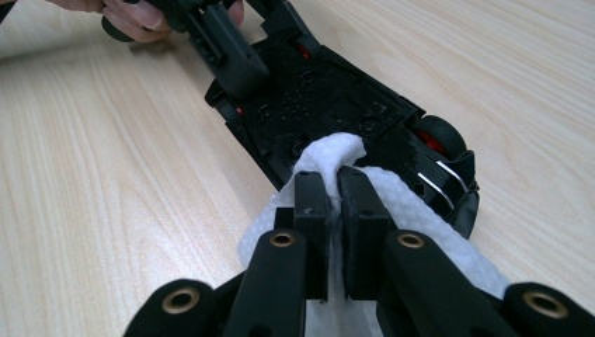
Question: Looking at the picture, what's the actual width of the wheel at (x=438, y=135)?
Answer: 1.0 cm

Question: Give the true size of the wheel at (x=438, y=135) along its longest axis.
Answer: 1.7 cm

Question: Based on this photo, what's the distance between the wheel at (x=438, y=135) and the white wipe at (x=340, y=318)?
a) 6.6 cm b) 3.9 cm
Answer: a)

